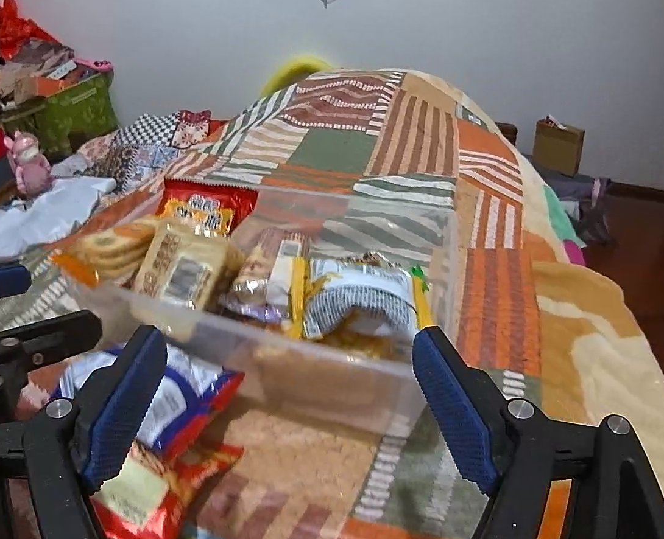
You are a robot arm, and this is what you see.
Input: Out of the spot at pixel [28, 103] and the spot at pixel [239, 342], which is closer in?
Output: The spot at pixel [239, 342].
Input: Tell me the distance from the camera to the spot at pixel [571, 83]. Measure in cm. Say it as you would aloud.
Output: One hundred thirty centimetres.
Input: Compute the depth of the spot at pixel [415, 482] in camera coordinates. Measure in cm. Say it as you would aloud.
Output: Eighteen centimetres.
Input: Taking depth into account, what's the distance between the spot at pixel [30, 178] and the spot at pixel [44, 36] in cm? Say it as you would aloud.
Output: One hundred twenty-six centimetres.
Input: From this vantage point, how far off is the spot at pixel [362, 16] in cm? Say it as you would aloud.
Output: One hundred twenty-six centimetres.
